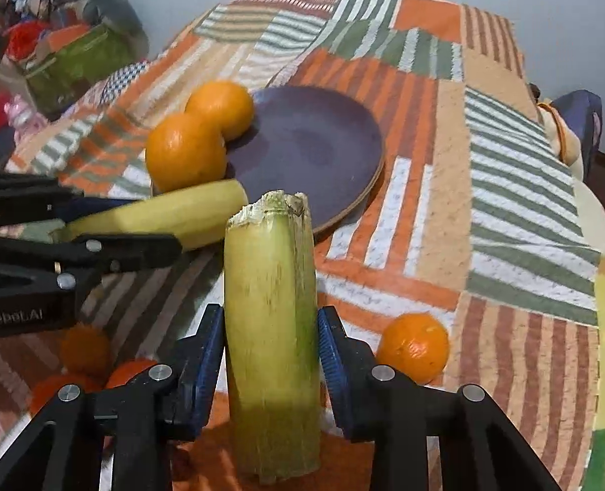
which farther the small orange located at column 414, row 349 or the ragged stalk located at column 272, row 309 - The small orange
depth reading for the surface at column 64, row 49 - 33.1 inches
the tablecloth located at column 502, row 219 camera depth - 7.7 inches
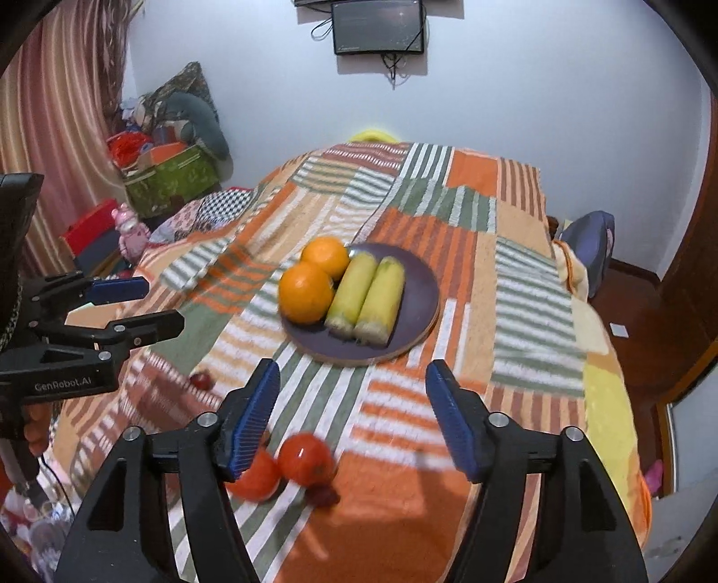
which farther the surface at column 499, row 312 or the small dark red fruit located at column 201, row 380 - The surface at column 499, row 312
depth reading for the surface at column 224, row 215 - 33.4 inches
the dark round plate located at column 422, row 287 camera depth - 12.8 inches
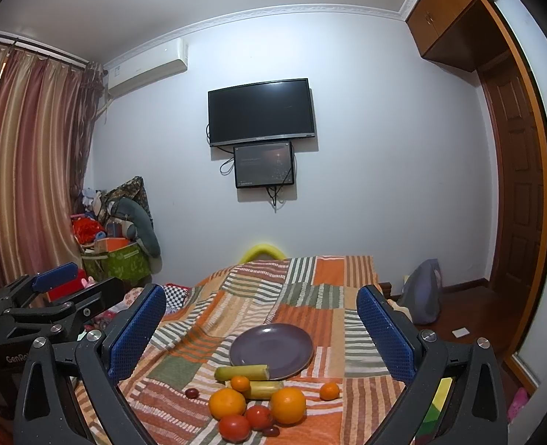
which farther the striped patchwork blanket located at column 304, row 304 or the purple plate located at column 271, row 350 - The striped patchwork blanket
depth reading for the surface at column 231, row 243 - 65.0 inches
the surface at column 391, row 235 camera depth - 59.3 inches
